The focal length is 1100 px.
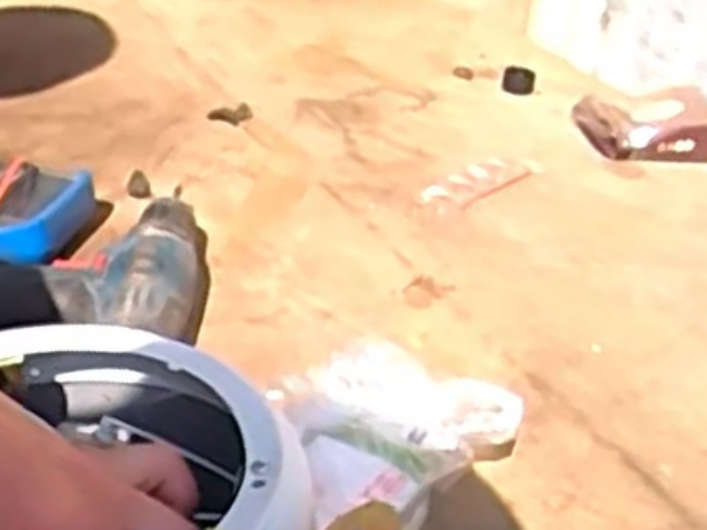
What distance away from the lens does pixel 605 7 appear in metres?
1.652

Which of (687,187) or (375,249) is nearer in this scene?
(375,249)

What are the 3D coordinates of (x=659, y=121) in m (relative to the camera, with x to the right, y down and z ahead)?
(0.280, -0.131, 1.004)

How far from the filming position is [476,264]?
825 millimetres

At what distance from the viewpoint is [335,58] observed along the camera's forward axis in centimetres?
116.4

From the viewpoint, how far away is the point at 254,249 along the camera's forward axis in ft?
2.722

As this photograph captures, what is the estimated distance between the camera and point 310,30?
1259 mm

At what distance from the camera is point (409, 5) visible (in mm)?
1376

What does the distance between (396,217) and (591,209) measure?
16.8cm

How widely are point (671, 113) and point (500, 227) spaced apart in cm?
24.3

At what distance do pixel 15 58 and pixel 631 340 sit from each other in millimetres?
763

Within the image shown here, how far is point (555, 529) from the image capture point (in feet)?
1.912

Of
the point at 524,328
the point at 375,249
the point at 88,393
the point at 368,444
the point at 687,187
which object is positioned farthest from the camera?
the point at 687,187

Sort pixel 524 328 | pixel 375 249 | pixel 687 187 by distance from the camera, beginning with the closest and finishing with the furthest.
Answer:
pixel 524 328 < pixel 375 249 < pixel 687 187

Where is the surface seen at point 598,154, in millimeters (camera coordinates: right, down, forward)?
(225, -101, 1009)

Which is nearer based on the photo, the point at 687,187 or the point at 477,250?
the point at 477,250

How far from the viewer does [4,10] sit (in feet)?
4.068

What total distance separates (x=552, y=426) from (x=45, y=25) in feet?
2.651

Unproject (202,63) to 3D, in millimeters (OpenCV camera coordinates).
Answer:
(-153, -204, 1141)

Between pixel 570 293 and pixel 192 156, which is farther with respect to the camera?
pixel 192 156

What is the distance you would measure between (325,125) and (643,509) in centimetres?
53.7

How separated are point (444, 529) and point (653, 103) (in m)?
0.583

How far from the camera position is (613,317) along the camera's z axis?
76.5 centimetres
